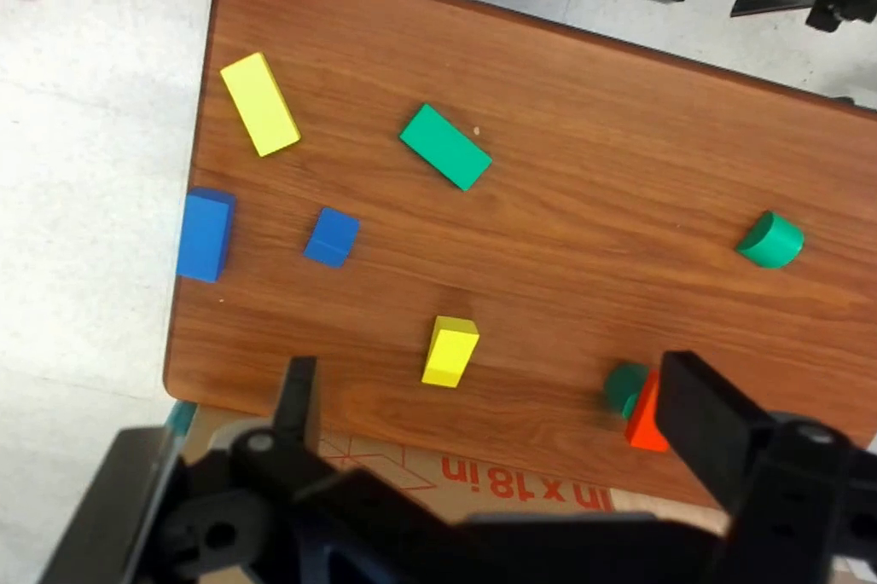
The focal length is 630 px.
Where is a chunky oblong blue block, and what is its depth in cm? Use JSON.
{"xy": [204, 238], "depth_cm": 42.3}
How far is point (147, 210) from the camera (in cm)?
119.2
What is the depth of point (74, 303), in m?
1.26
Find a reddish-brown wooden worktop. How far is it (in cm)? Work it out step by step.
Location: (581, 229)
Edges: (512, 465), (599, 40)
Size in pixels = sqrt((599 - 512)**2 + (465 - 40)**2) = 434 px
Actual size ~ 33.0 cm
Distance = focal length * actual size / size in pixels = 630 * 33.0 / 434 = 47.9 cm
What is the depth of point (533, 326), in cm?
48.2
